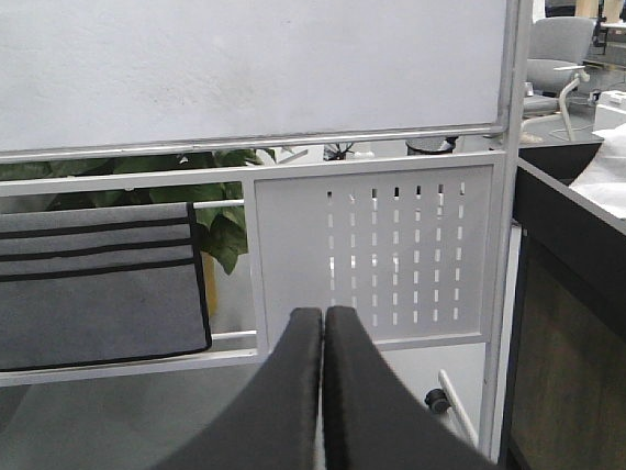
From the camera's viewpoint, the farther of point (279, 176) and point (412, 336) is point (412, 336).
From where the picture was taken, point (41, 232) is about 902 millimeters away.
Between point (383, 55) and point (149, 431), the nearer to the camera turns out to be point (383, 55).
